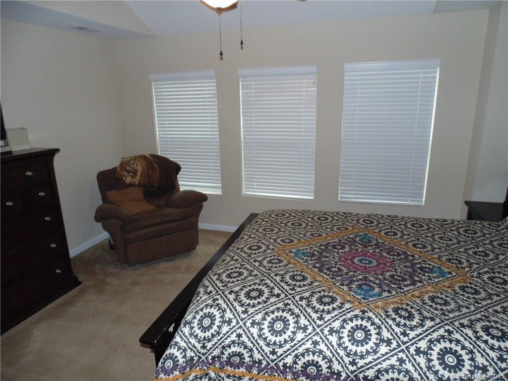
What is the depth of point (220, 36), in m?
1.98
